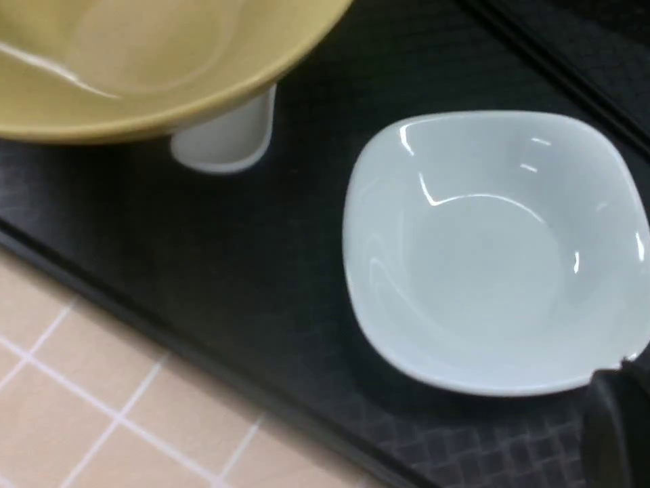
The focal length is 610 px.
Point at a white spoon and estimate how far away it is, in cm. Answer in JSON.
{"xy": [226, 141], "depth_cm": 28.5}
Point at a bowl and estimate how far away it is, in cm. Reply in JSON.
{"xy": [132, 61], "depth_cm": 28.7}
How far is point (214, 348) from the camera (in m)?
0.248
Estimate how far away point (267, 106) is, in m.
0.297
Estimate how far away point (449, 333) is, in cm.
25.8
